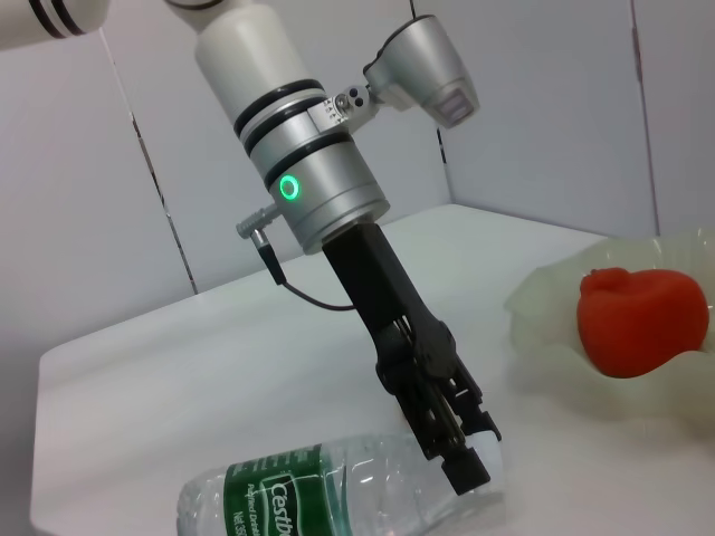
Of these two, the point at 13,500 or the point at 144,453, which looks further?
the point at 13,500

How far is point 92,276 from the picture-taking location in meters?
0.878

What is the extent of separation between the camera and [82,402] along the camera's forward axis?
67.3 cm

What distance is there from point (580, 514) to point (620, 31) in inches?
17.51

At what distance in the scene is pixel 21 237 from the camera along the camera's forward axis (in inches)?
32.94

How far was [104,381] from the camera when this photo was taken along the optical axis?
2.328 ft

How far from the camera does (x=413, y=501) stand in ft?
1.215

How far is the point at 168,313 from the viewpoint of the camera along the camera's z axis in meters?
0.874

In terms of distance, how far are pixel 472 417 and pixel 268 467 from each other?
12.0 centimetres

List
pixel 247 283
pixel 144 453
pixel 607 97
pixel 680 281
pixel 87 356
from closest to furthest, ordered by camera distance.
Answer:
1. pixel 680 281
2. pixel 144 453
3. pixel 607 97
4. pixel 87 356
5. pixel 247 283

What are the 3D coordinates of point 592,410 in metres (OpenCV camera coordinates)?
(0.150, 0.093, 0.450)

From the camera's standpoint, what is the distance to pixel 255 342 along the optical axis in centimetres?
70.8

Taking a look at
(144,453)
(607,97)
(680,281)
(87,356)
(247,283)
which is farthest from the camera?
(247,283)

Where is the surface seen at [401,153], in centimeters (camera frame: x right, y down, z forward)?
(5.3, -17.0, 98.9)

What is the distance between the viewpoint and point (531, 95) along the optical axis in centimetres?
76.8

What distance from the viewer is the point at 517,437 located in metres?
0.441

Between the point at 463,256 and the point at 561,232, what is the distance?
0.115 metres

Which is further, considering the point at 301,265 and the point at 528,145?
the point at 301,265

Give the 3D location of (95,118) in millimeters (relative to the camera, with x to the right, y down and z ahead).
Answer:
(-332, -186, 840)

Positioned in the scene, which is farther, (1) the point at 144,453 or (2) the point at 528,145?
(2) the point at 528,145

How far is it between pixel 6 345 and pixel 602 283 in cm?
72.0

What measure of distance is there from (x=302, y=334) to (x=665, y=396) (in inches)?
14.42

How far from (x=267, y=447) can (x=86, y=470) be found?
0.156 metres
